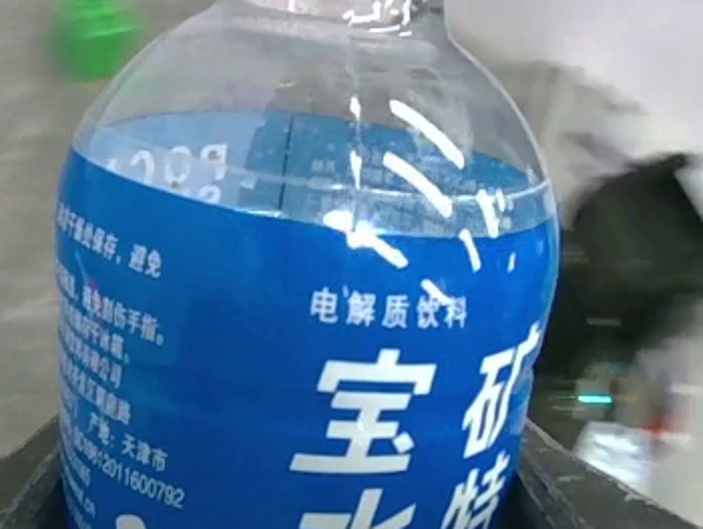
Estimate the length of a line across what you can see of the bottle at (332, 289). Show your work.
Actual size ≈ 4.9 cm
Edge pixels: (61, 289), (551, 289)
Size in the image = 551 − 61 = 490 px
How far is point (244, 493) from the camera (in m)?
0.08
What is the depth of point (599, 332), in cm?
48.5
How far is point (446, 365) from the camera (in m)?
0.08
